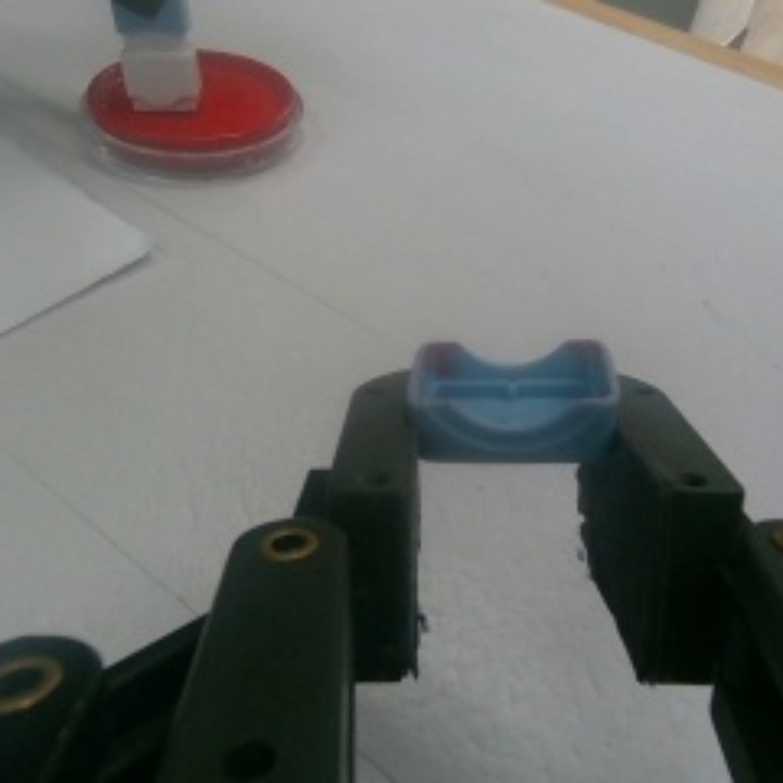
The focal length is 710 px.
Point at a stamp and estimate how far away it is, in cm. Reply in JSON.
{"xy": [158, 57], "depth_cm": 23.9}
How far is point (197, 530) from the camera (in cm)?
15.9
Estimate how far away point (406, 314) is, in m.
0.217
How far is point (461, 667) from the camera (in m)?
0.145
